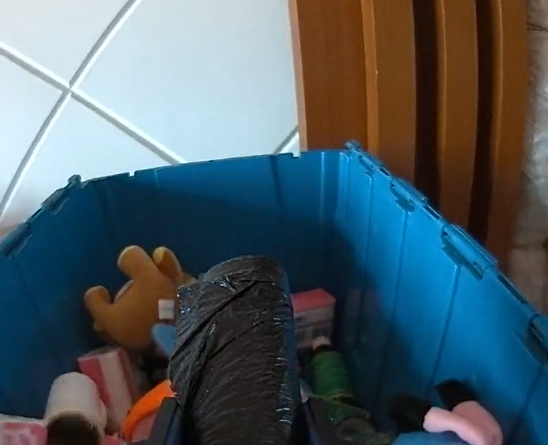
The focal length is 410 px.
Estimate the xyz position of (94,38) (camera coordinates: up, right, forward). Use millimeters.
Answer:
(373, -332, 688)

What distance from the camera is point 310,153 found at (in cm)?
57.0

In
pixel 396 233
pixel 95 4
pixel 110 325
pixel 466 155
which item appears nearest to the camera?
pixel 396 233

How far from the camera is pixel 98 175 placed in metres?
0.785

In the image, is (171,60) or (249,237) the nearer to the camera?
(249,237)

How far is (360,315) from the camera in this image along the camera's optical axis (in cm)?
49.4

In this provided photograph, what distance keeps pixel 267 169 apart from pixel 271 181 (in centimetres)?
1.8

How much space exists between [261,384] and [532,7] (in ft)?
3.281

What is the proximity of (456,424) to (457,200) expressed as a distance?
70.7 cm

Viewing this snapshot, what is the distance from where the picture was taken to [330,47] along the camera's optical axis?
0.679 metres

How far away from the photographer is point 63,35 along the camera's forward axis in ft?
2.201

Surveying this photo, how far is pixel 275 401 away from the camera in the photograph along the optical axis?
0.330 feet

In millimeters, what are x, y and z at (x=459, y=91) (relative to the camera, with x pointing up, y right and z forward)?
(264, 353, 707)

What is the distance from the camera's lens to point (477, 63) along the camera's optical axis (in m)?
0.693

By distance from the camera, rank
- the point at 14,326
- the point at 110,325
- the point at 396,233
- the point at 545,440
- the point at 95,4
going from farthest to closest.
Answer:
the point at 95,4 > the point at 110,325 > the point at 396,233 > the point at 14,326 > the point at 545,440

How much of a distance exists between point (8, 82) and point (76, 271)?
0.508 meters

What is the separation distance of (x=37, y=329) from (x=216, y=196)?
30.5 centimetres

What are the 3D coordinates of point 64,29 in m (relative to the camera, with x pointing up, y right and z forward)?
(0.399, -0.390, 0.666)

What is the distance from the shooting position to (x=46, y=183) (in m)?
0.763

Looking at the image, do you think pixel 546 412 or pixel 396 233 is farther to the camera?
pixel 396 233

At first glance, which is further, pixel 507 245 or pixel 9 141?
pixel 507 245

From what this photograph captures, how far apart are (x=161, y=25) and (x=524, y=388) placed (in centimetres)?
78.7

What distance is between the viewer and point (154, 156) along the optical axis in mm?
798
